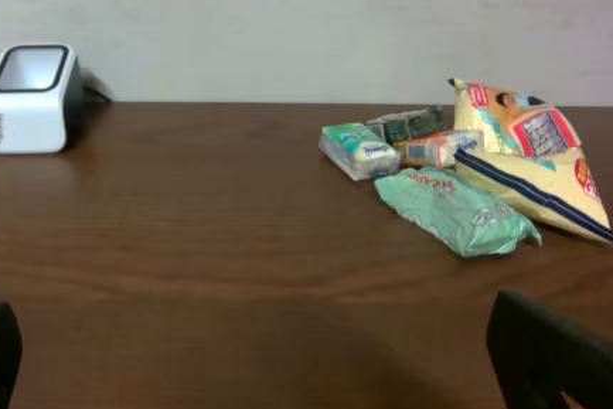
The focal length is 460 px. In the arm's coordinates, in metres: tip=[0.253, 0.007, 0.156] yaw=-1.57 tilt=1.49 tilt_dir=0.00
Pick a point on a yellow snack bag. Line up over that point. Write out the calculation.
Yellow snack bag: at (544, 184)
Spot straight below the gripper: below the image
Gap right in the image ≈ 0.227 m
Gap up in the image ≈ 0.239 m
Image right, in the arm's axes = (cos(yaw), sin(yaw)) = (cos(-1.57), sin(-1.57)) = (0.001, -1.000)
Image up, in the arm's axes = (-sin(yaw), cos(yaw)) = (1.000, 0.001)
Move = gap right × image right + gap up × image up = 0.227 × (0.001, -1.000) + 0.239 × (1.000, 0.001) = (0.239, -0.227) m
New position = tip + move = (0.253, 0.007) + (0.239, -0.227) = (0.492, -0.220) m
Length of the move = √(0.239² + (-0.227)²) = 0.330 m
Lined up to begin with (within 0.02 m)? 0.330 ≥ 0.02, so no
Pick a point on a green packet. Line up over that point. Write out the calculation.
Green packet: at (453, 210)
Spot straight below the gripper: below the image
Gap right in the image ≈ 0.158 m
Gap up in the image ≈ 0.231 m
Image right, in the arm's axes = (cos(yaw), sin(yaw)) = (cos(-1.57), sin(-1.57)) = (0.001, -1.000)
Image up, in the arm's axes = (-sin(yaw), cos(yaw)) = (1.000, 0.001)
Move = gap right × image right + gap up × image up = 0.158 × (0.001, -1.000) + 0.231 × (1.000, 0.001) = (0.231, -0.158) m
New position = tip + move = (0.253, 0.007) + (0.231, -0.158) = (0.484, -0.151) m
Length of the move = √(0.231² + (-0.158)²) = 0.280 m
Lined up to begin with (within 0.02 m)? 0.280 ≥ 0.02, so no
